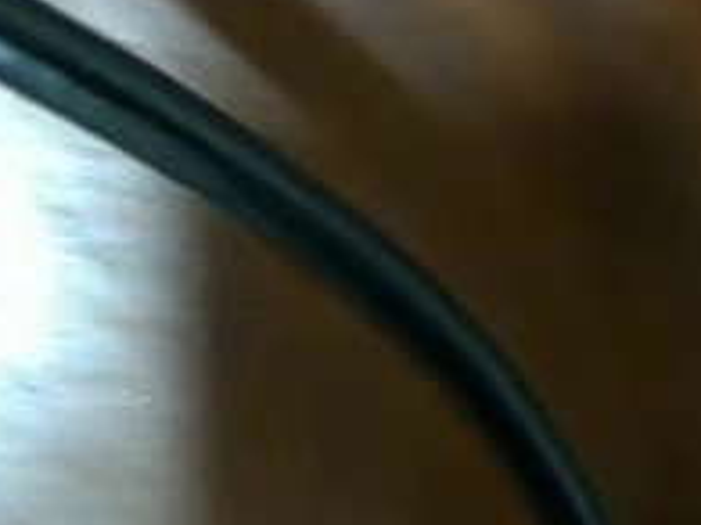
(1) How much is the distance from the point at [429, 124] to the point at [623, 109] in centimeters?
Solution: 1.3
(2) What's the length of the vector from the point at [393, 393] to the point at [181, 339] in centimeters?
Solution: 1.4
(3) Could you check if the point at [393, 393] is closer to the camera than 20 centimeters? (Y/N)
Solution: Y
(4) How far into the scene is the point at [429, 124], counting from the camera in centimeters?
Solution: 7.8
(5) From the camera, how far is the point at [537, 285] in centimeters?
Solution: 8.1
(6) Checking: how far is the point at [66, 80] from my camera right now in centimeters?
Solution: 7.6
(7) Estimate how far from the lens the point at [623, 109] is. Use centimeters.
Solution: 7.6
